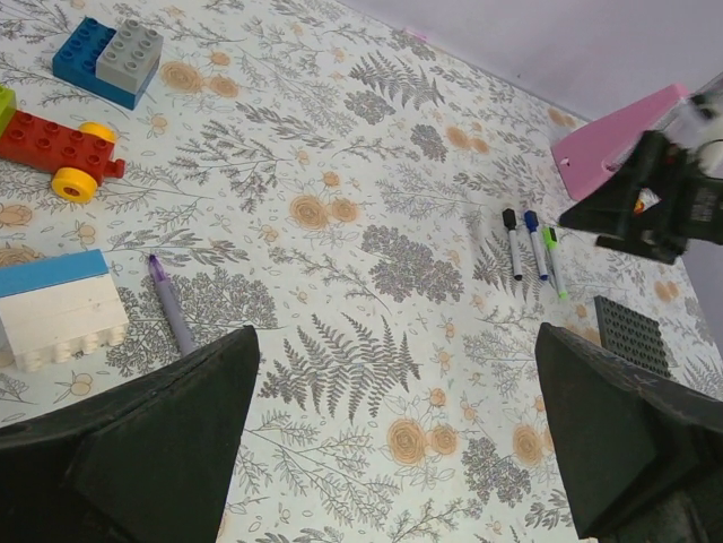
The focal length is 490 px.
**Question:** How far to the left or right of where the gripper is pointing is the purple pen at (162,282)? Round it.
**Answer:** Left: 18 centimeters.

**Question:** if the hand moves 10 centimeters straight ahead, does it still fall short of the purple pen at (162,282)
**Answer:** Yes.

